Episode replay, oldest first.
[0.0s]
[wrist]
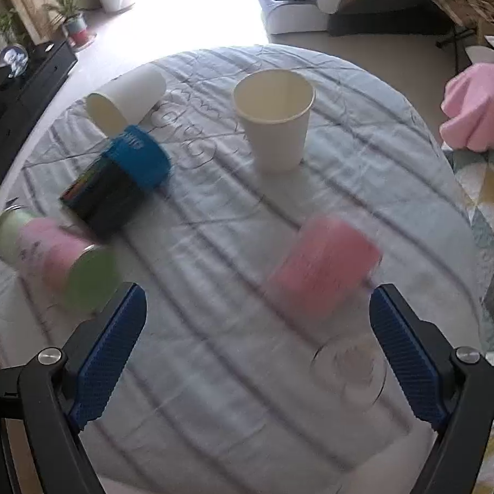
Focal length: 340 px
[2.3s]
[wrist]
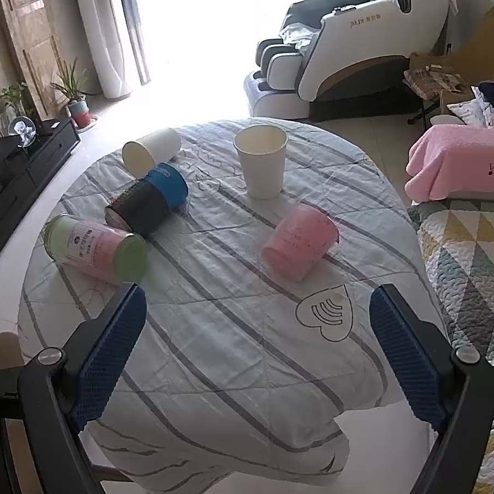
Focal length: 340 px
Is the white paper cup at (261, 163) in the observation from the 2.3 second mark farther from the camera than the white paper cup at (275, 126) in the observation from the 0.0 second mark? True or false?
true
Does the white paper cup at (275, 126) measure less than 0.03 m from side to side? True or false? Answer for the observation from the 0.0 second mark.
false
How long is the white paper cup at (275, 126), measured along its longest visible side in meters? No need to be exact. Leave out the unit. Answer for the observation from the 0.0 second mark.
0.10
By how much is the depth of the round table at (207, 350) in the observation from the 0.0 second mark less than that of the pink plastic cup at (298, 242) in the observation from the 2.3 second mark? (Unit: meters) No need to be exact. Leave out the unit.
0.09
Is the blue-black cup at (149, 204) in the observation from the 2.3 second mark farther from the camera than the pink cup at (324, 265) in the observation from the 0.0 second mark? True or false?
true
